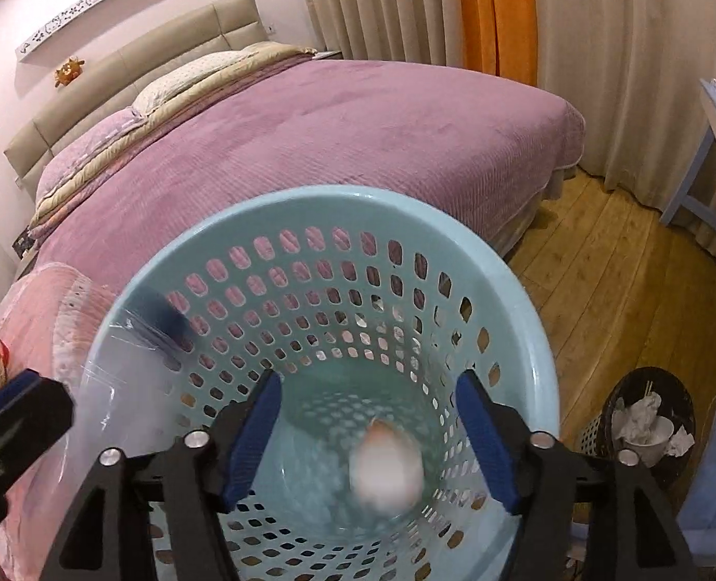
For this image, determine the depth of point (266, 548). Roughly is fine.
7 inches
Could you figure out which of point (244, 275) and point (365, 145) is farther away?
point (365, 145)
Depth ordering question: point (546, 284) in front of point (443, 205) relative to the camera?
no
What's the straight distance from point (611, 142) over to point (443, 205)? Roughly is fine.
48 inches
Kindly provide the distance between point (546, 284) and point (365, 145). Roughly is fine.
29 inches
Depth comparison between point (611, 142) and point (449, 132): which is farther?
point (611, 142)
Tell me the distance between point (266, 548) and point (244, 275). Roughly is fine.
9 inches
